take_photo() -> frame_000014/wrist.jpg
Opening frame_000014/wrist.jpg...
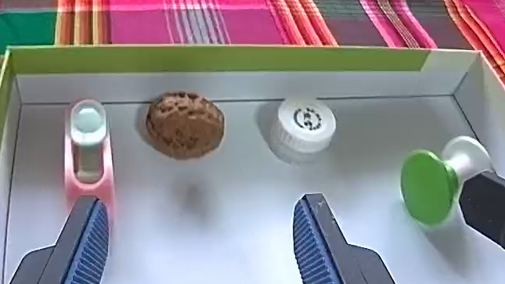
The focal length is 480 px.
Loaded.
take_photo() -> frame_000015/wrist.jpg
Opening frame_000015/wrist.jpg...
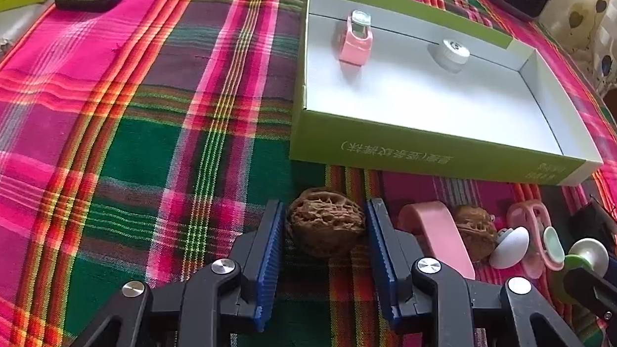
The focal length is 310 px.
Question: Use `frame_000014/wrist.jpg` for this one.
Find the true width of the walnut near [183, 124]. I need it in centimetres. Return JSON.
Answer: {"answer_cm": 3.3}

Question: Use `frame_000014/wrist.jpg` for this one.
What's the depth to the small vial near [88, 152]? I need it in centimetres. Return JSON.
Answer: {"answer_cm": 17.7}

